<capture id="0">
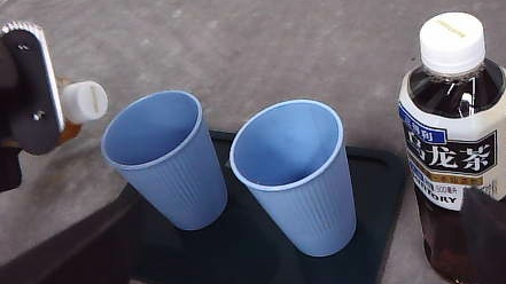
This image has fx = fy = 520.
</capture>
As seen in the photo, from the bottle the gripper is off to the left.
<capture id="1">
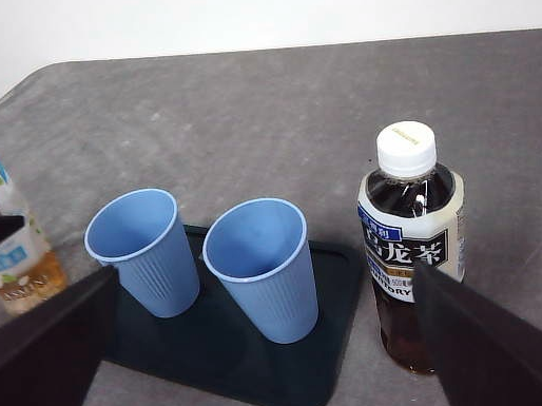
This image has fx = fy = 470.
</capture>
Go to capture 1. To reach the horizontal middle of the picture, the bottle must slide left.
